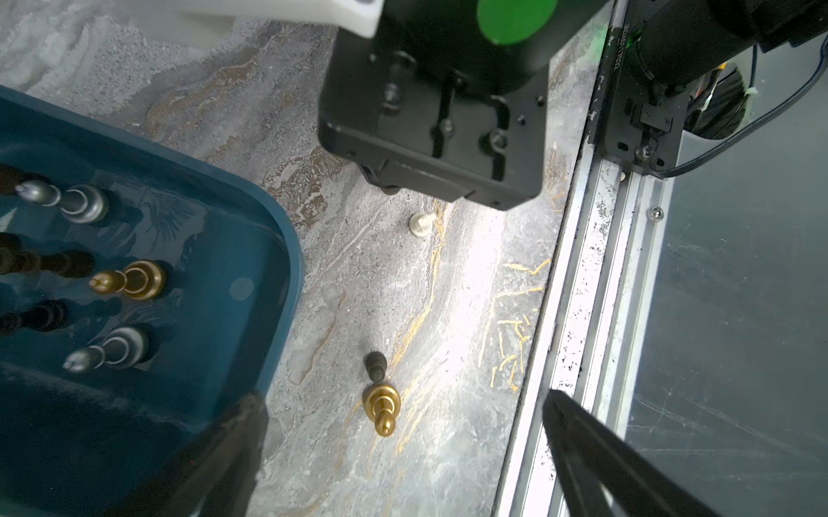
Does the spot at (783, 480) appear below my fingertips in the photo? yep
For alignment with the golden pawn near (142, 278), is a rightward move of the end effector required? nope
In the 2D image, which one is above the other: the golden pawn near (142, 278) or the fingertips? the golden pawn near (142, 278)
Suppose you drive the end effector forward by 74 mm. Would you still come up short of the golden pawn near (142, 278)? yep
